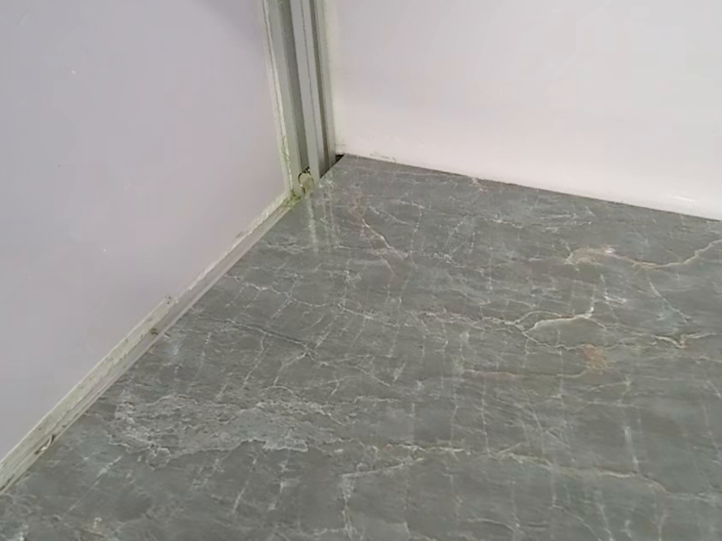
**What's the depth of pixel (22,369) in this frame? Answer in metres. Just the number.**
0.278

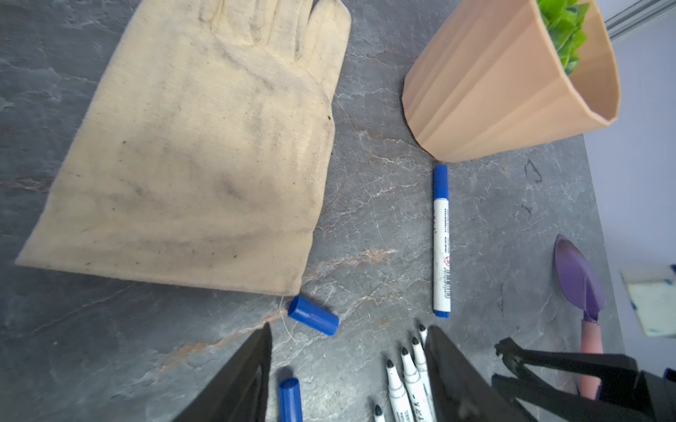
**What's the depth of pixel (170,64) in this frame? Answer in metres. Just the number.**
0.144

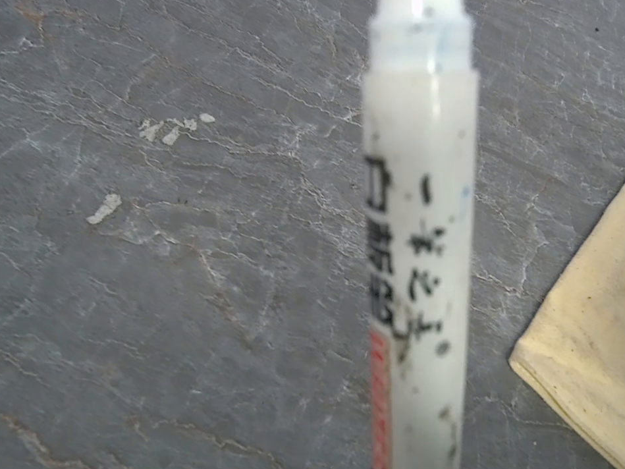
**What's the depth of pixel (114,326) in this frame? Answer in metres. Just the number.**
0.203

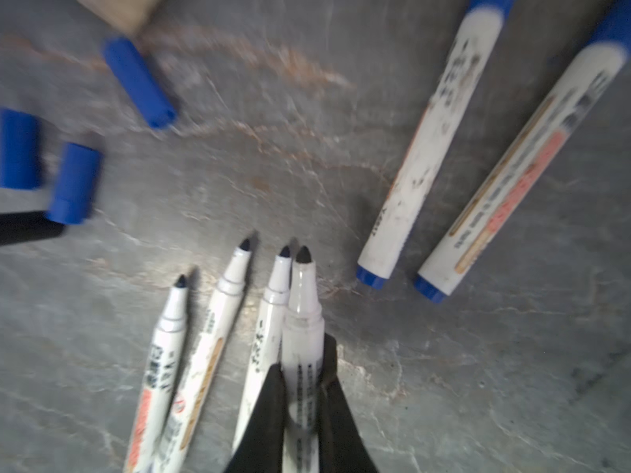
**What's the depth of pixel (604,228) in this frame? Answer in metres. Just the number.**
0.116

